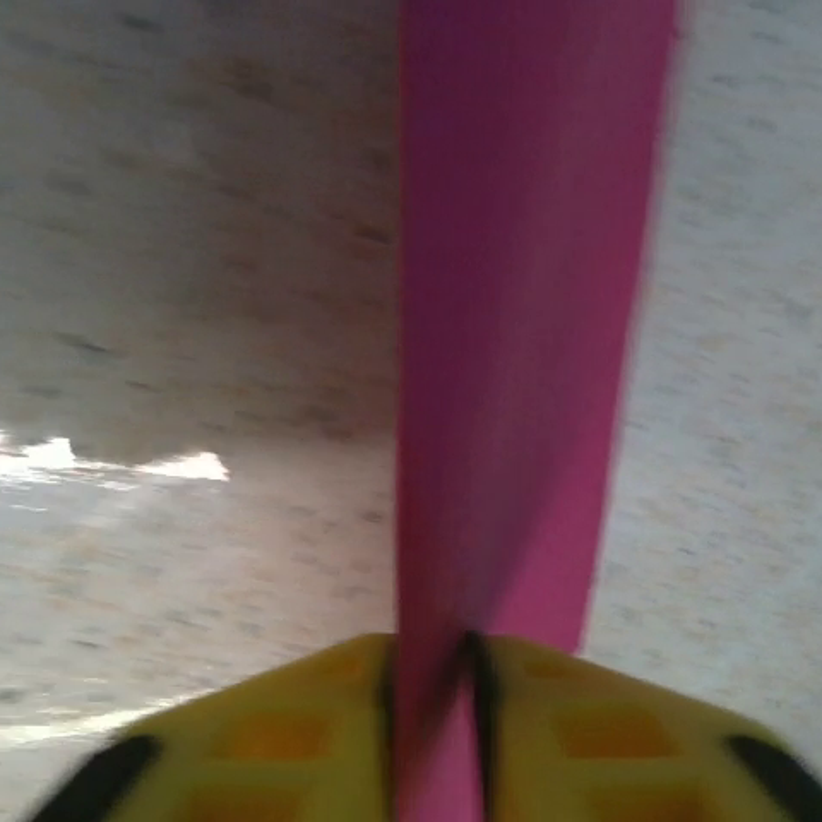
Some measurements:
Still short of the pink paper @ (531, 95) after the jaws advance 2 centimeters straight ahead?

yep

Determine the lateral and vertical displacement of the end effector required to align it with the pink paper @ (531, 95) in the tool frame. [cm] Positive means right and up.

[1.5, 7.1]

